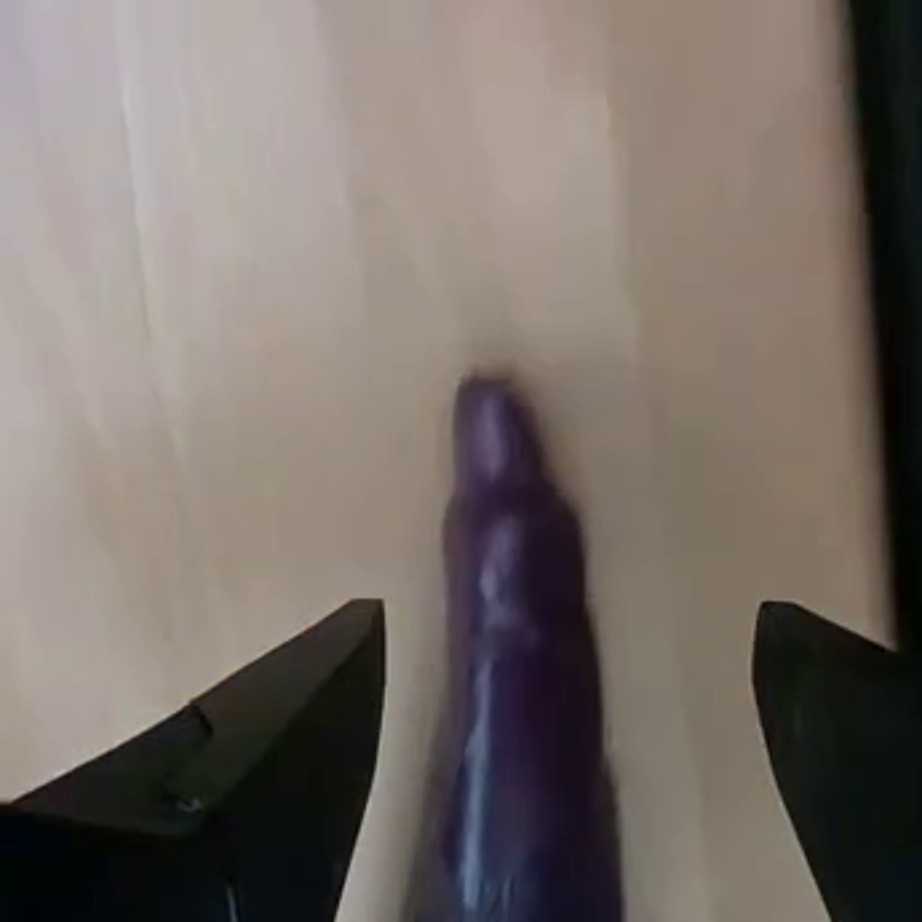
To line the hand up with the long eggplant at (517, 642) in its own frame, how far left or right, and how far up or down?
Left: 0.1cm and down: 2.5cm.
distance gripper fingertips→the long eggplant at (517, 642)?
About 5.0cm.
